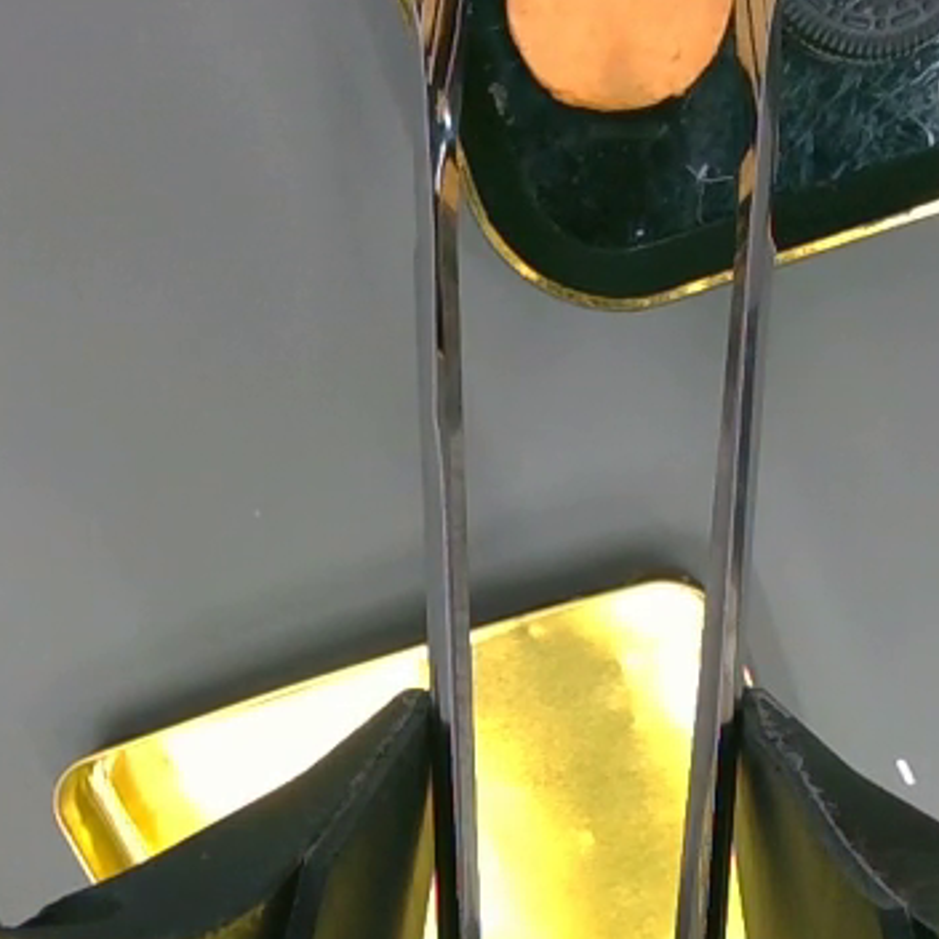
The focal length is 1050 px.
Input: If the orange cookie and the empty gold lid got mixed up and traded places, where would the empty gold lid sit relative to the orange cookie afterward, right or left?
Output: right
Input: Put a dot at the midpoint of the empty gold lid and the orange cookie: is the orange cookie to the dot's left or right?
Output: right
